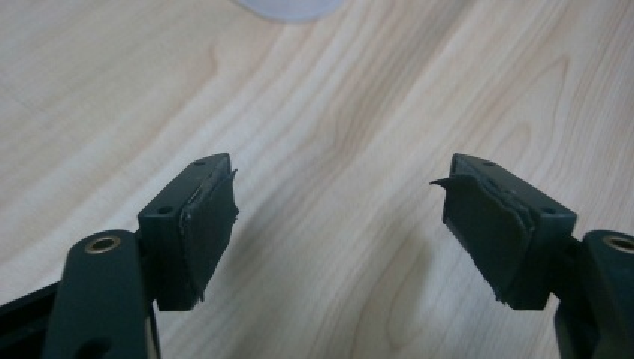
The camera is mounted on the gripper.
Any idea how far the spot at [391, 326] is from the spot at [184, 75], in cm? roughly 12.7 centimetres
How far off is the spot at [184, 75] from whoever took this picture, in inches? Maybe 5.5 inches.
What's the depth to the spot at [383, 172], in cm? Depth: 12.3 centimetres.
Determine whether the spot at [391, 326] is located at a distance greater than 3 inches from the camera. yep
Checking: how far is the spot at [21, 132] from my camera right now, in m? About 0.125 metres from the camera.
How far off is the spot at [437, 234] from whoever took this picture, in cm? Estimated at 11.4 centimetres.
